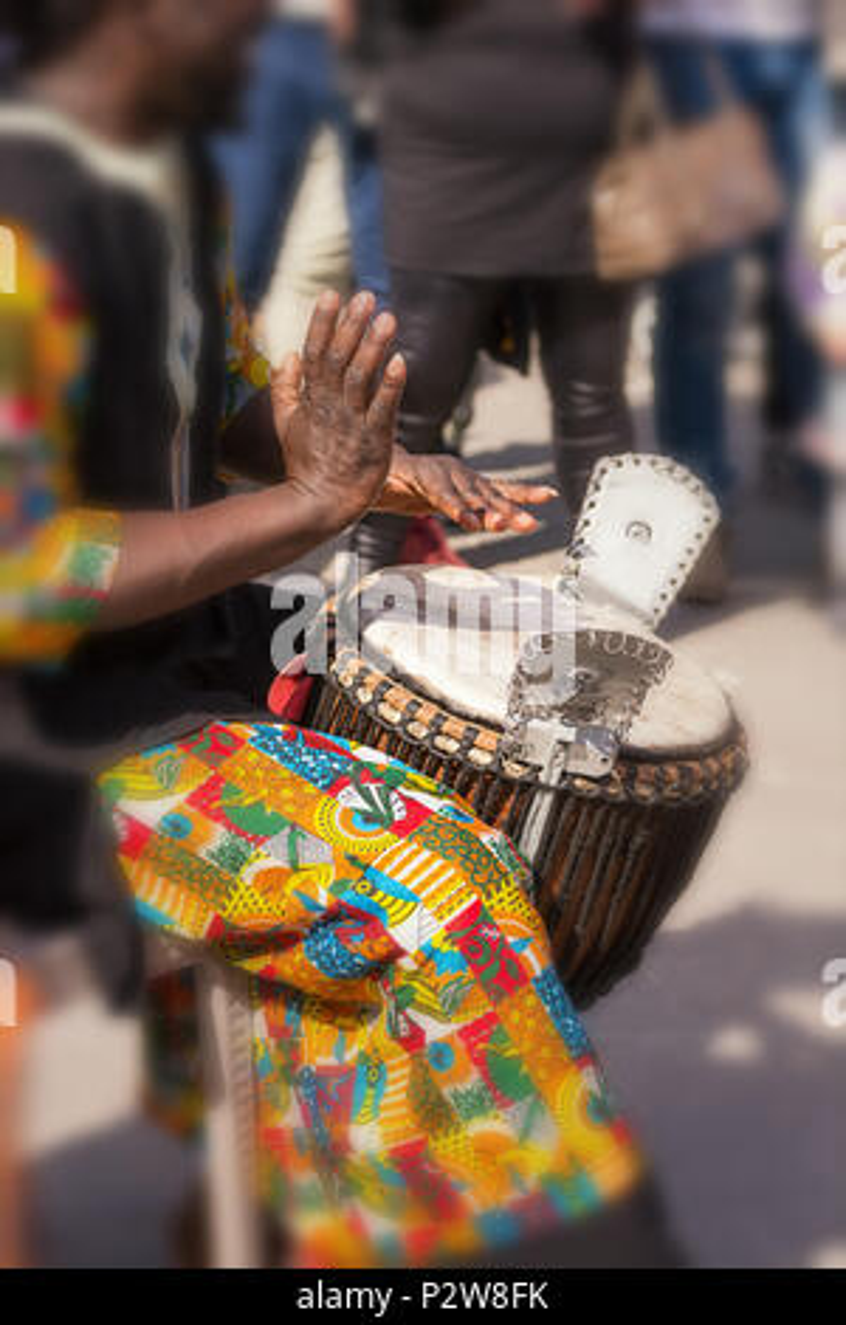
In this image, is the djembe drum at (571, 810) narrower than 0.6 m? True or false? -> True
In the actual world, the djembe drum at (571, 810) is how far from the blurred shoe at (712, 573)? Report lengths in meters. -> 1.59 m
